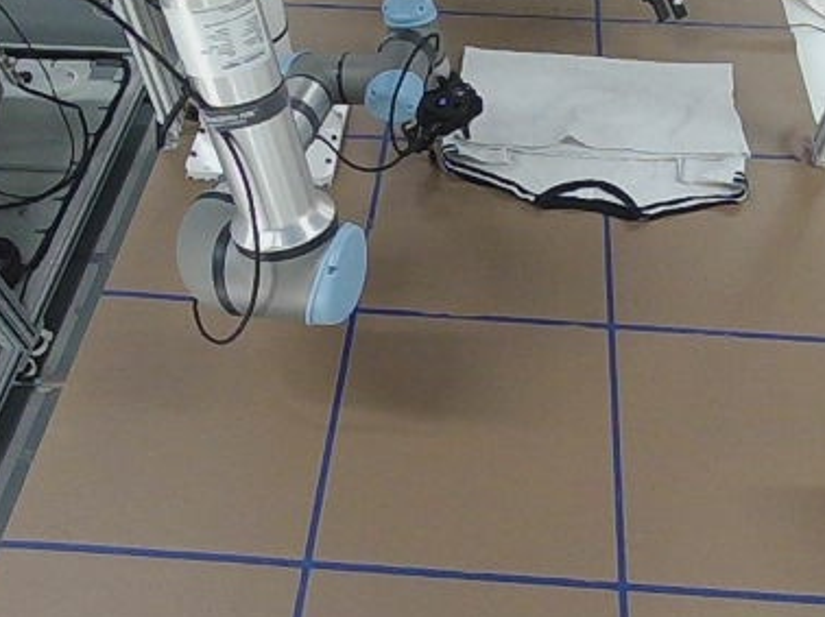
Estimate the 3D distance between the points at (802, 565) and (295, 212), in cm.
75.9
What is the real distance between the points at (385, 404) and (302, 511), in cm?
19.2
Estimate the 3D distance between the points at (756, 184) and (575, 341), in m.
0.48
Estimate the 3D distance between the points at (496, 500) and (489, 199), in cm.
55.8
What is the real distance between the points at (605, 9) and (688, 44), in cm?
20.1
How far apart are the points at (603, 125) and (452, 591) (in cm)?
91.0
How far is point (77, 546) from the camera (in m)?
1.04
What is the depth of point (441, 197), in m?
1.40
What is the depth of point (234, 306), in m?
0.92
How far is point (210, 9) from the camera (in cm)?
68.5
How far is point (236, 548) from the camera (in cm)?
103.6
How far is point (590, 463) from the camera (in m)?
1.10
